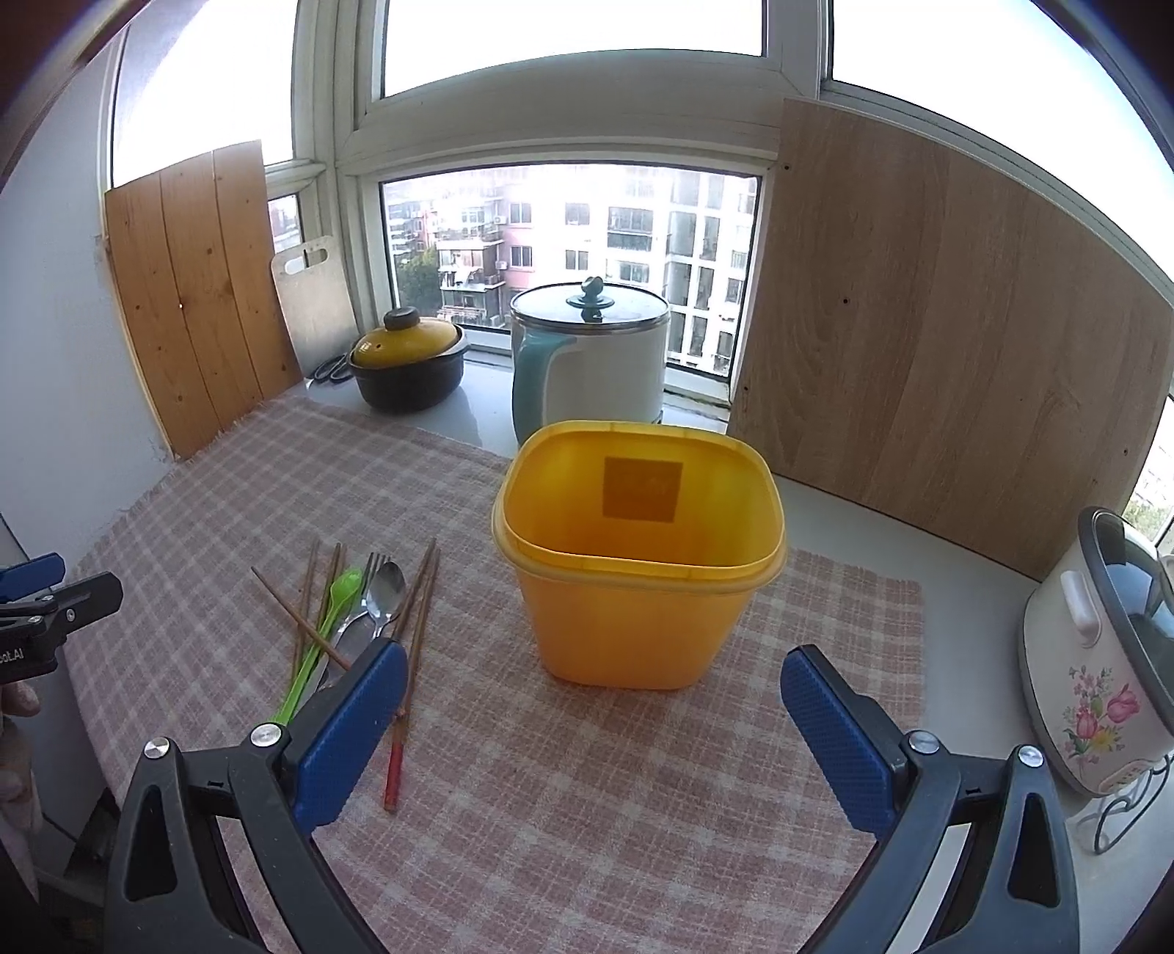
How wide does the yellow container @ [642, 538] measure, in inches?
5.1in
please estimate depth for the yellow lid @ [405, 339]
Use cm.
51.0cm
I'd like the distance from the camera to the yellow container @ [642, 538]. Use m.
0.324m
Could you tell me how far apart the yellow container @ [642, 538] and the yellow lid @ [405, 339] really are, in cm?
40.7cm
